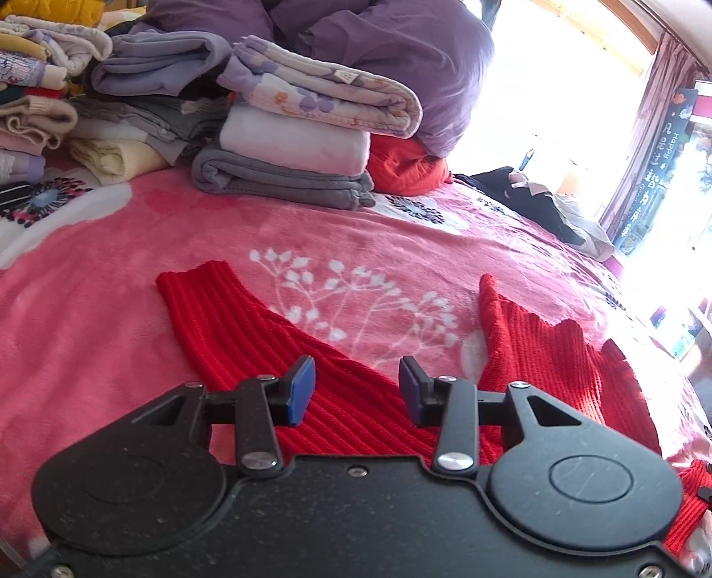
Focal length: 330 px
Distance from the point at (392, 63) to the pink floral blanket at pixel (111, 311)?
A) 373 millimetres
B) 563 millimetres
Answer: B
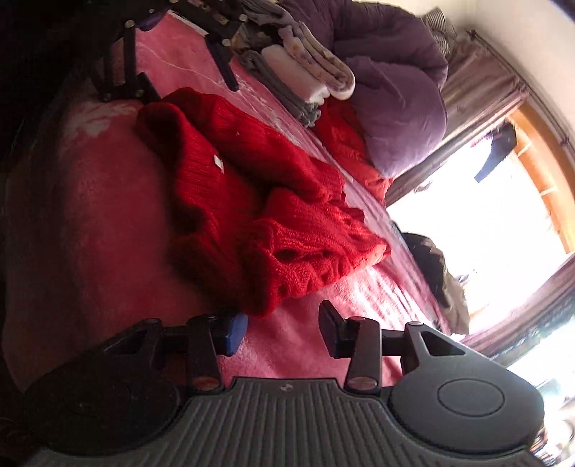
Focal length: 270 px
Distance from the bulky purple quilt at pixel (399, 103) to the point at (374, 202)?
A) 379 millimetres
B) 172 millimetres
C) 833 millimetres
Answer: A
